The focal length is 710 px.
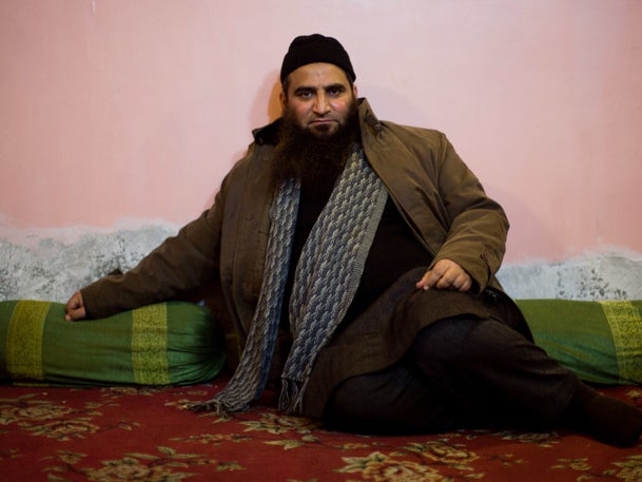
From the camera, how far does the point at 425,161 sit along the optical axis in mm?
2713

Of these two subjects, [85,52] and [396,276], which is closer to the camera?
[396,276]

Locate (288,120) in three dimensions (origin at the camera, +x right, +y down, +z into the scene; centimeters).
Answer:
(-13, -47, 280)

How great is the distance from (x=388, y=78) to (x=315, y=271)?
3.73 ft

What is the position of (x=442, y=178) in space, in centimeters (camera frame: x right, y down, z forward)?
(46, -24, 270)

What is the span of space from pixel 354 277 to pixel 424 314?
37cm

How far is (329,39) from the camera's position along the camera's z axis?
279 cm

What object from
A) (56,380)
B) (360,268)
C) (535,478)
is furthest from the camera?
(56,380)

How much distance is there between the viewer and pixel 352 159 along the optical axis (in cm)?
268

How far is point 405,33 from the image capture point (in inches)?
122

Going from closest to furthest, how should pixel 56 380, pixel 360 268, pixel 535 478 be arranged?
pixel 535 478, pixel 360 268, pixel 56 380

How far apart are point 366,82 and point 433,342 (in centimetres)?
148

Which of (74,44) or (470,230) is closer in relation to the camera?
(470,230)

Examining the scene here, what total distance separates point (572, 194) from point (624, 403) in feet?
4.50

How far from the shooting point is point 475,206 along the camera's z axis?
8.41 ft

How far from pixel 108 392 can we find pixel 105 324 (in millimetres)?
281

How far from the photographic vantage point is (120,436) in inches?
80.5

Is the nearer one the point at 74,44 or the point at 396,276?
the point at 396,276

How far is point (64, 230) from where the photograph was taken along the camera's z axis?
3157 mm

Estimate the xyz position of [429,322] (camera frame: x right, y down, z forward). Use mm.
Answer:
(307, 230, 2010)

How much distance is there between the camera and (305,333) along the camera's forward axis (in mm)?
2311

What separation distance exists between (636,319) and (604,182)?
65 cm

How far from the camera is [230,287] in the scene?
272 cm
